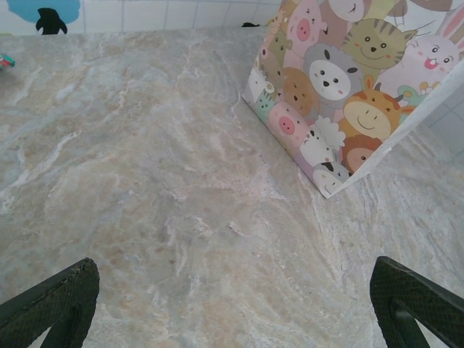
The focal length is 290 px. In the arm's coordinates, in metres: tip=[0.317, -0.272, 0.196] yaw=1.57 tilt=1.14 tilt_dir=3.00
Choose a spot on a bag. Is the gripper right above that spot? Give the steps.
Bag: at (344, 69)
Spot straight below the gripper: (169, 340)
Offset right in the image ≈ 0.128 m
Offset up in the image ≈ 0.225 m
Image right, in the arm's axes = (cos(yaw), sin(yaw)) = (cos(1.57), sin(1.57)) = (0.001, 1.000)
Image up, in the arm's axes = (-sin(yaw), cos(yaw)) = (-1.000, 0.001)
Move = offset right × image right + offset up × image up = 0.128 × (0.001, 1.000) + 0.225 × (-1.000, 0.001) = (-0.225, 0.128) m
New position = tip + move = (0.317, -0.272) + (-0.225, 0.128) = (0.092, -0.144) m
Distance to move = √((-0.225)² + 0.128²) = 0.259 m
Lined up (within 0.02 m)? 0.259 ≥ 0.02, so no
